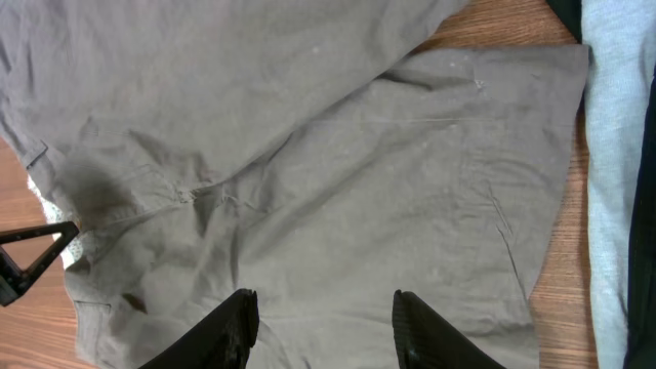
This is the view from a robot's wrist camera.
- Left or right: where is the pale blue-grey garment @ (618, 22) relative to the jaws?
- Right
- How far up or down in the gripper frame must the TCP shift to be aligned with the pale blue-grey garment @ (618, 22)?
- Up 76 millimetres
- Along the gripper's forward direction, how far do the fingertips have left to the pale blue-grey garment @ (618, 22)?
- Approx. 121 millimetres
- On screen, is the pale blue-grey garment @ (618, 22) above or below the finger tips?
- Above
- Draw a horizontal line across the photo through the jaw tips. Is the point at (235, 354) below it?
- Yes
